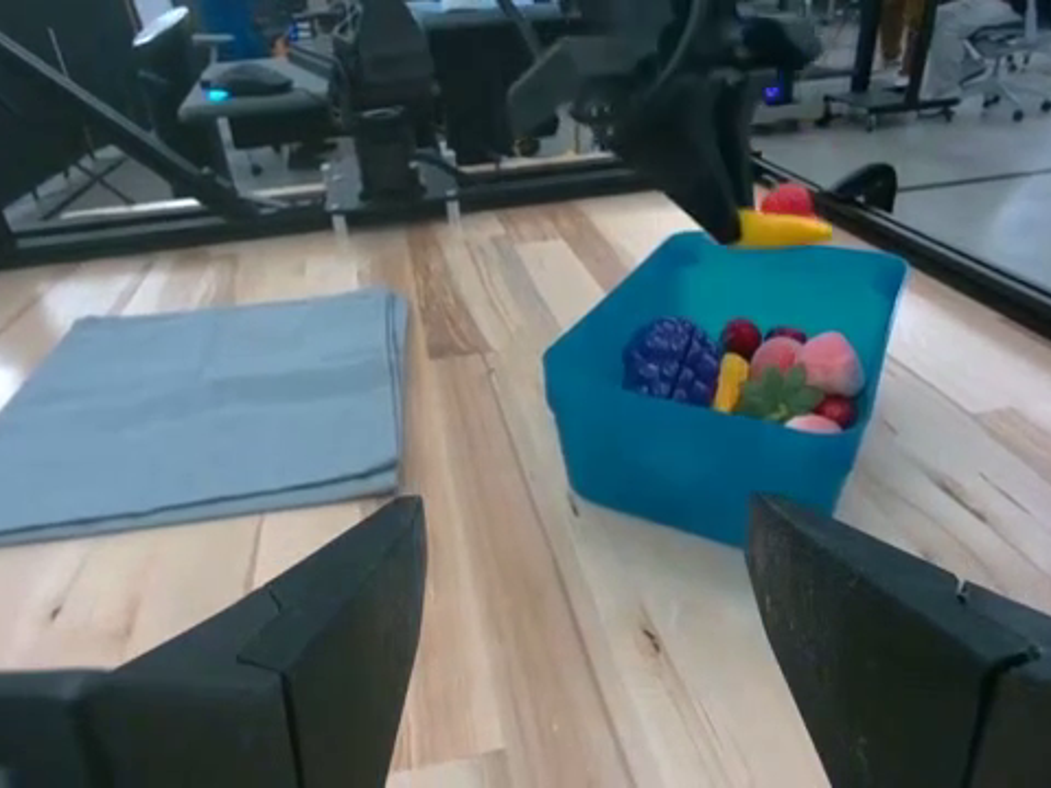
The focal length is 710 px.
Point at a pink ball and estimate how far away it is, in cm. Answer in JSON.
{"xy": [830, 362], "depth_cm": 33.4}
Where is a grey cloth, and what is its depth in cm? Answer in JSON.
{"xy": [206, 414], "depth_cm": 39.4}
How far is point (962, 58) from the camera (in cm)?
428.7
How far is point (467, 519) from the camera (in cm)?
31.5
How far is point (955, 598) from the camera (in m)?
0.070
